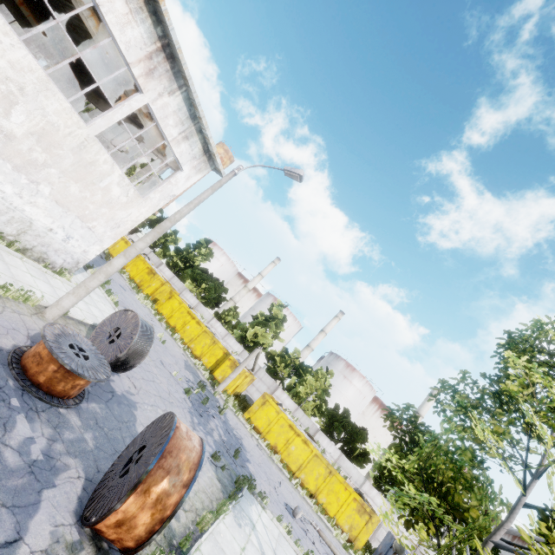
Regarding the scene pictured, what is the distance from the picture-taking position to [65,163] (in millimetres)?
10898

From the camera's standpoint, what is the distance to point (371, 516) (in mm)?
19281

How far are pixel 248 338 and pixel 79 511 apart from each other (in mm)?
28650

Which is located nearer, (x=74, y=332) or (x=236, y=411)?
(x=74, y=332)

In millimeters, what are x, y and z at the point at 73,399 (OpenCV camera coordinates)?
(-5238, 3125, 7117)

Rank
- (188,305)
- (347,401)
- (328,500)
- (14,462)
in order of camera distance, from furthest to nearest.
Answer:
(347,401)
(188,305)
(328,500)
(14,462)

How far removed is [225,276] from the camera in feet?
254

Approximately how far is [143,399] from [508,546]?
1110 centimetres

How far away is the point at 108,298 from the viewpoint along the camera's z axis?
1698 cm

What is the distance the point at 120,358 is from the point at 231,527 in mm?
6366

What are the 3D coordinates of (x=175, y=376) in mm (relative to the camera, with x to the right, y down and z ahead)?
(-5921, 5770, 16125)

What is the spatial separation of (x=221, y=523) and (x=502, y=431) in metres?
8.20

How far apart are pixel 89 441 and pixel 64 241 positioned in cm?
990

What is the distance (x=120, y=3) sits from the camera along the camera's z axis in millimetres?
9258

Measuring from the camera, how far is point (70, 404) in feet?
22.6

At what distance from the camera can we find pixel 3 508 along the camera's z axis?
13.3 ft

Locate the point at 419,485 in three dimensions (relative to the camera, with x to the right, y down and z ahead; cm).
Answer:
(341, 499, 667)

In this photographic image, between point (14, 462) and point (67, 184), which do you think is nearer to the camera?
point (14, 462)

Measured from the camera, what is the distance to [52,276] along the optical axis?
41.3 ft

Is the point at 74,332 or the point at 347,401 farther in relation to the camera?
the point at 347,401

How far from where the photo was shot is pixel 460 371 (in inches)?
314

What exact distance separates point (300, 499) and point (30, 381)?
59.0 ft

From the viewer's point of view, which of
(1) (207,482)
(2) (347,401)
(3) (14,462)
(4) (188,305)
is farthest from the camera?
(2) (347,401)
